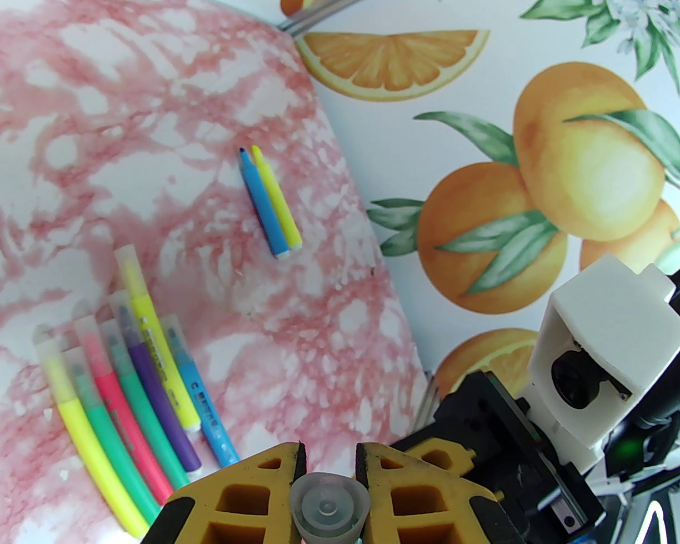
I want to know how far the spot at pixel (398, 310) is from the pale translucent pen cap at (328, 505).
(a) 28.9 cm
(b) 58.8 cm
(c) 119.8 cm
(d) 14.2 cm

(b) 58.8 cm

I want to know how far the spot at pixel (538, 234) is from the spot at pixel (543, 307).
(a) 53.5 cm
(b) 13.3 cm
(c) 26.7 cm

(b) 13.3 cm

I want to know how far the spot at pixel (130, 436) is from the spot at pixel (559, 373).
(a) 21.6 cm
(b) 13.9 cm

(a) 21.6 cm

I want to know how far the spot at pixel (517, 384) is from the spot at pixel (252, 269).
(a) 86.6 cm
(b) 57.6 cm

(b) 57.6 cm

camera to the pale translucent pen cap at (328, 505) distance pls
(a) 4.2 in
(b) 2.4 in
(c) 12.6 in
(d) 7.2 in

(b) 2.4 in

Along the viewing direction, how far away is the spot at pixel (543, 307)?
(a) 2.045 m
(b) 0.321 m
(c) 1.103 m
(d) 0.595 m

(d) 0.595 m

